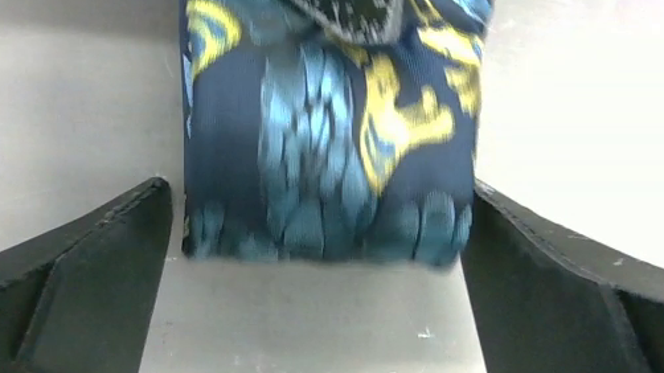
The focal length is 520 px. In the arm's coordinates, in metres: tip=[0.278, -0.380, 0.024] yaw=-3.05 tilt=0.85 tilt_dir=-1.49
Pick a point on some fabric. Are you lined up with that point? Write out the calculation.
Fabric: at (331, 148)
Going straight down, the gripper lands at: (310, 190)
Gap right in the picture ≈ 0.004 m
Gap up in the picture ≈ 0.016 m
Picture right, in the arm's axes = (cos(yaw), sin(yaw)) = (cos(-3.05), sin(-3.05)) = (-0.996, -0.091)
Picture up, in the arm's axes = (-sin(yaw), cos(yaw)) = (0.091, -0.996)
Move = gap right × picture right + gap up × picture up = 0.004 × (-0.996, -0.091) + 0.016 × (0.091, -0.996) = (-0.003, -0.016) m
Goal = tip + move = (0.278, -0.380) + (-0.003, -0.016) = (0.275, -0.396) m
Length of the move = √((-0.003)² + (-0.016)²) = 0.016 m
Lined up (within 0.02 m)? 0.016 < 0.02, so yes
